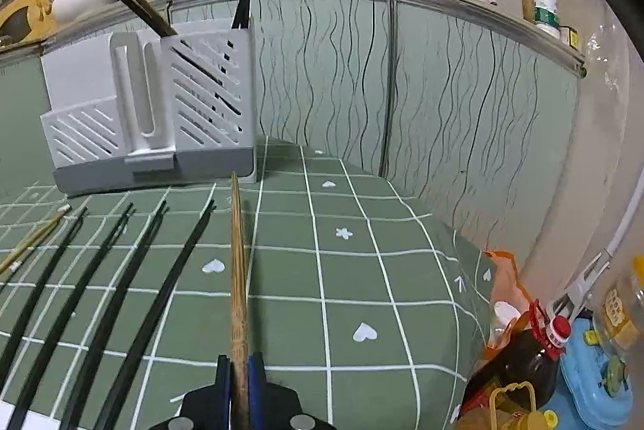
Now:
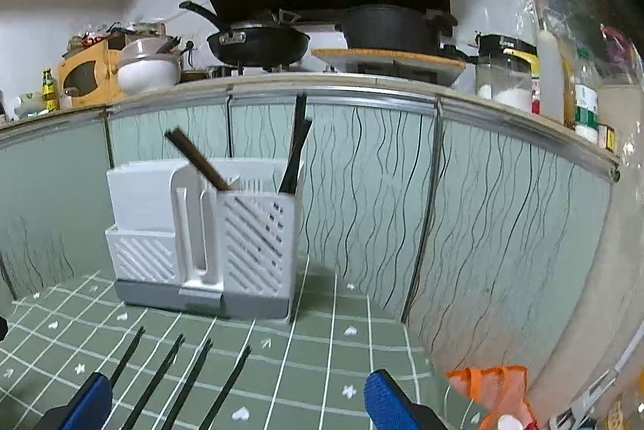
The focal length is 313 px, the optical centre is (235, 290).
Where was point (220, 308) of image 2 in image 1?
[174, 171]
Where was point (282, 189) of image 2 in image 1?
[235, 25]
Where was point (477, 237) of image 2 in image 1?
[445, 116]
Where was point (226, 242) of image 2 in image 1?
[175, 92]
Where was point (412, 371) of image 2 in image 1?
[410, 213]
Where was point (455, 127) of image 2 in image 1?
[410, 10]
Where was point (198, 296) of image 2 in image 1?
[146, 160]
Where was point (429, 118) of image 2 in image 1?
[382, 2]
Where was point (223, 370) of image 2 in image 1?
[184, 227]
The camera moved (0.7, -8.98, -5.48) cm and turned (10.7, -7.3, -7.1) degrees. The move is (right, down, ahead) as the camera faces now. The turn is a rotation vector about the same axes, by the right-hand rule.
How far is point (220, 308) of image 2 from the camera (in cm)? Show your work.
Same point in image 1: (174, 171)
Lens distortion: too large to triangulate
Depth: about 38.2 cm
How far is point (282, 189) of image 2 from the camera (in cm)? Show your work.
Same point in image 1: (235, 25)
Lens distortion: too large to triangulate
Depth: about 28.9 cm
